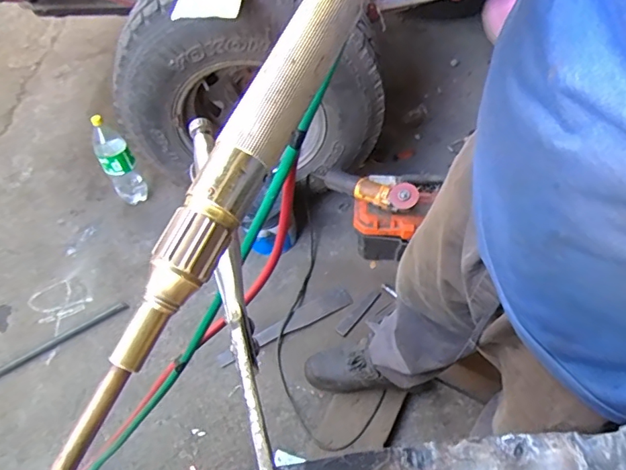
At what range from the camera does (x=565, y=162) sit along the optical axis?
283mm

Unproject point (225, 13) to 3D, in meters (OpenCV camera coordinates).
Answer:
(-0.180, -0.455, 1.005)

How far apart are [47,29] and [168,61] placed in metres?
1.523

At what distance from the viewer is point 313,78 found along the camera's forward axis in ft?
0.721

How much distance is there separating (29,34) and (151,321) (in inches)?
103.36

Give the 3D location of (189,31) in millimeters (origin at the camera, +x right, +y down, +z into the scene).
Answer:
(-285, -467, 1128)

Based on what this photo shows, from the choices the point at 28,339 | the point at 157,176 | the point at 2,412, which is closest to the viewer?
the point at 2,412

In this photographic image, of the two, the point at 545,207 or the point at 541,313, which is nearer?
the point at 545,207

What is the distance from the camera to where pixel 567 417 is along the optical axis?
50.1cm

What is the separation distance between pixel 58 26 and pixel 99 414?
2620mm

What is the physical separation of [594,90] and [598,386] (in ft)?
0.990

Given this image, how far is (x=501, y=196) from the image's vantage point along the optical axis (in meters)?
0.371

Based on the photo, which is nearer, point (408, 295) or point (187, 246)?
point (187, 246)

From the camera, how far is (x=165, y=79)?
1.223 m

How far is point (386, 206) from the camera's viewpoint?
134.1cm

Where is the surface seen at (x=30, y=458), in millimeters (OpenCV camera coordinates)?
(-703, 558, 1221)

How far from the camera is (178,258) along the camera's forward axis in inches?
7.56

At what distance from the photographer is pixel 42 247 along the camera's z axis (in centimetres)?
158.4

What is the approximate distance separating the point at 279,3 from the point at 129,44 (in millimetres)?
368

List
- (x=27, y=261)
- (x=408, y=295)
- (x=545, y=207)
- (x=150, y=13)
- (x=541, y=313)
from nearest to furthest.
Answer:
(x=545, y=207) → (x=541, y=313) → (x=408, y=295) → (x=150, y=13) → (x=27, y=261)

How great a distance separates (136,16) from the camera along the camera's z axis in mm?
1150

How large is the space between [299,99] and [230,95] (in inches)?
53.16

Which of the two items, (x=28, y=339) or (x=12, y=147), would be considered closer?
(x=28, y=339)
